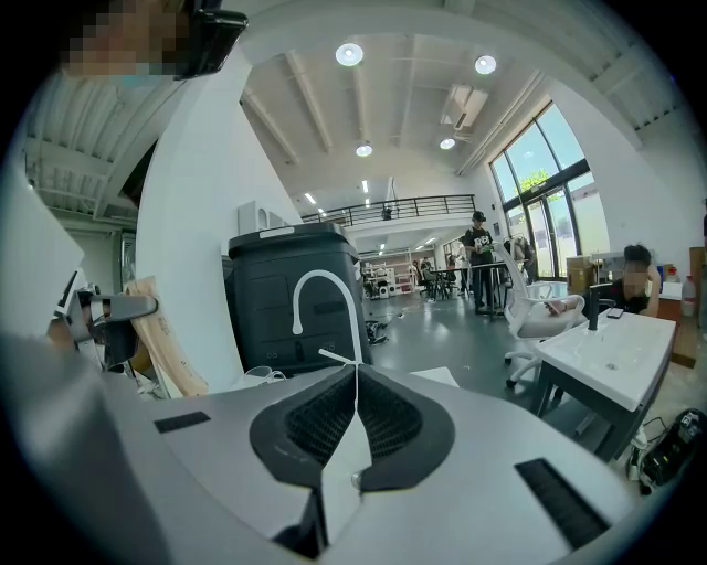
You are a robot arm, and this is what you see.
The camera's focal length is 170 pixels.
<question>Estimate, in the real 3D scene, the distance from the white curved tap at <354, 313> to the point at <288, 351>. (Unit: meters)</question>
<answer>0.4</answer>
<question>In this picture, how far from the camera is the white curved tap at <354, 313>, in meters?</question>
<answer>0.4</answer>
<question>Who's farther from the camera here, the point at <295, 275> or the point at <402, 199>?</question>
<answer>point at <402, 199></answer>
<question>quick check: the point at <255, 162> or the point at <223, 262> closer to cam?</question>
<answer>point at <223, 262></answer>
